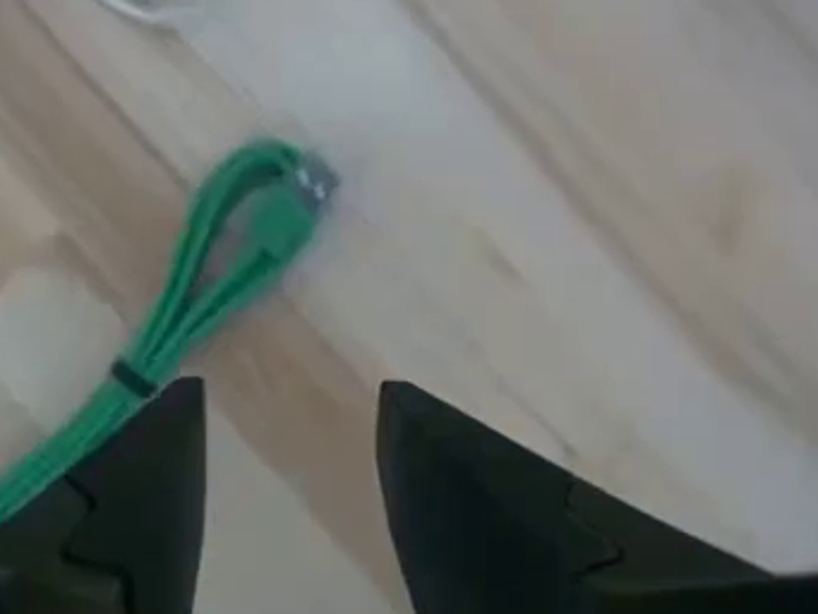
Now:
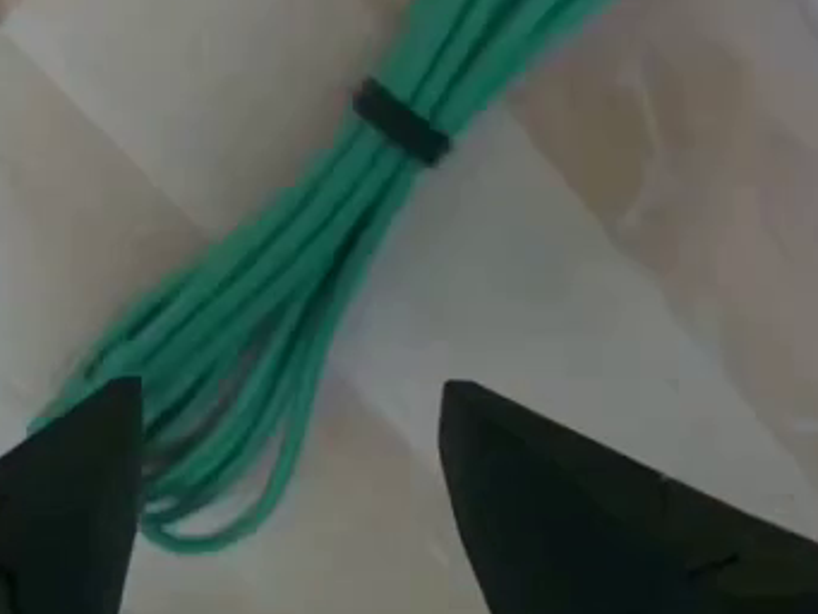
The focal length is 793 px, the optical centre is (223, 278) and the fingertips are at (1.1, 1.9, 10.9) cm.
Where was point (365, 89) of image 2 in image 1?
[116, 363]
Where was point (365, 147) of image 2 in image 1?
[112, 388]
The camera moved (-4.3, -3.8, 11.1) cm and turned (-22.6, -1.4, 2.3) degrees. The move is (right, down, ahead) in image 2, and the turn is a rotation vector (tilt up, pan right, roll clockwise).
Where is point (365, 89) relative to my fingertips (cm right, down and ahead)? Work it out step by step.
Match in image 1: (116, 363)
Lens distortion: small
With the camera's turn undone = (116, 363) rotated by (22.6, 1.4, -2.3) degrees = (130, 48)
Parallax in x = 130 − 365 = -235 px
Pixels from centre = 130 − 223 = -93 px
Depth = (focal length × move right − pixels from centre × move ahead) ÷ parallax = (793 × (-4.3) − (-93) × 11.1) ÷ (-235) = (-3409.9 − (-1032.3)) ÷ (-235) = -2377.6 ÷ (-235) = 10.1 cm
Right of the camera = (x − centre x) × depth ÷ focal length = (365 − 223) × 10.1 ÷ 793 = 1.8 cm
Down from the camera = (y − centre y) × depth ÷ focal length = (89 − 278) × 10.1 ÷ 793 = -2.4 cm
Offset = (right, down, depth) − fingertips = (1.8, -2.4, 10.1) − (1.1, 1.9, 10.9) = (0.7, -4.3, -0.8) cm
If I closed now, would that point be between the fingertips? no
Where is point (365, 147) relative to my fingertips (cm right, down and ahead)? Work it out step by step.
Match in image 1: (112, 388)
Lens distortion: small
With the camera's turn undone = (112, 388) rotated by (22.6, 1.4, -2.3) degrees = (128, 74)
Parallax in x = 128 − 365 = -237 px
Pixels from centre = 128 − 223 = -95 px
Depth = (focal length × move right − pixels from centre × move ahead) ÷ parallax = (793 × (-4.3) − (-95) × 11.1) ÷ (-237) = (-3409.9 − (-1054.5)) ÷ (-237) = -2355.4 ÷ (-237) = 9.9 cm
Right of the camera = (x − centre x) × depth ÷ focal length = (365 − 223) × 9.9 ÷ 793 = 1.8 cm
Down from the camera = (y − centre y) × depth ÷ focal length = (147 − 278) × 9.9 ÷ 793 = -1.6 cm
Offset = (right, down, depth) − fingertips = (1.8, -1.6, 9.9) − (1.1, 1.9, 10.9) = (0.7, -3.5, -1.0) cm
If I closed now, would that point be between the fingertips? no
